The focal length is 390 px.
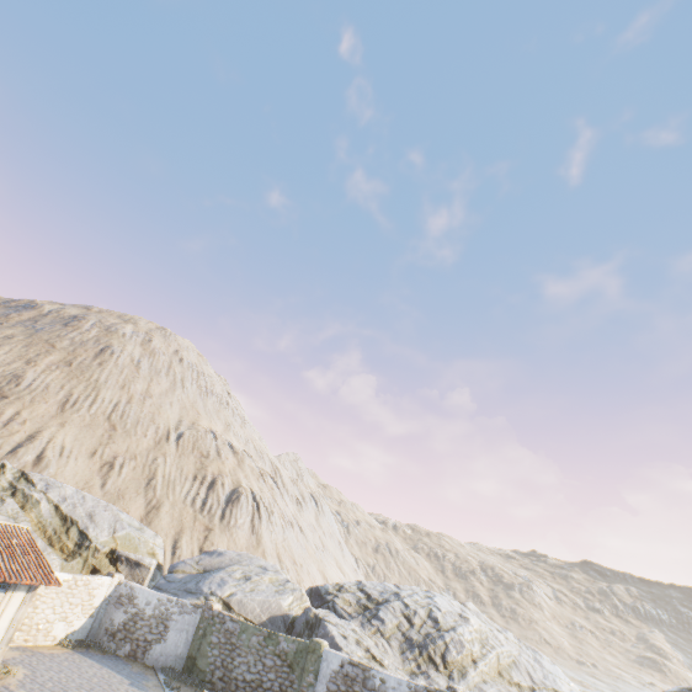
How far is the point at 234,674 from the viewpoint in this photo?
681 inches

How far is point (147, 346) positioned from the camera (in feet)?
258

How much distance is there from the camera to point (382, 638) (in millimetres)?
21705

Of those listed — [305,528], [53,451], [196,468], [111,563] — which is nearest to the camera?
[111,563]

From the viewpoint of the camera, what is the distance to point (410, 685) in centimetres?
1502

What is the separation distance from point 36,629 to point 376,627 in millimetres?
17181

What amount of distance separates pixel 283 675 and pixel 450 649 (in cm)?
1044

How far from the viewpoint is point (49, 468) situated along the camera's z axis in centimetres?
3994

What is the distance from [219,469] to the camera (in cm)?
5720

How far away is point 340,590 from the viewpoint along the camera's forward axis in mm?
26682

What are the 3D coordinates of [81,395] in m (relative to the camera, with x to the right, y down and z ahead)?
(-37.53, 7.32, 54.50)

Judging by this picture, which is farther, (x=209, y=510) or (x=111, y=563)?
(x=209, y=510)

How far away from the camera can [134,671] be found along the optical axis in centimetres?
1714

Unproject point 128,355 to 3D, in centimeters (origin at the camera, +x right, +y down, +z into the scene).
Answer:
(-4010, 204, 7132)

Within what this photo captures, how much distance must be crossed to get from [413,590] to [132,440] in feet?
139

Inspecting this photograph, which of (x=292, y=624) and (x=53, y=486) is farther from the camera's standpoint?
(x=53, y=486)

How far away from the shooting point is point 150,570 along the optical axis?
22.5m

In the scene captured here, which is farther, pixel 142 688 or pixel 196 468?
pixel 196 468

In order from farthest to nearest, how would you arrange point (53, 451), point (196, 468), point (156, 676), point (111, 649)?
point (196, 468) → point (53, 451) → point (111, 649) → point (156, 676)

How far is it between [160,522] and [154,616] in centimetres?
2503

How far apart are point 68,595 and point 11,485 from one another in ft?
30.7

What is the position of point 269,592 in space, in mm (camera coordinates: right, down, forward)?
(-4561, 14638, 22432)

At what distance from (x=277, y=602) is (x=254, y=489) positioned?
124ft
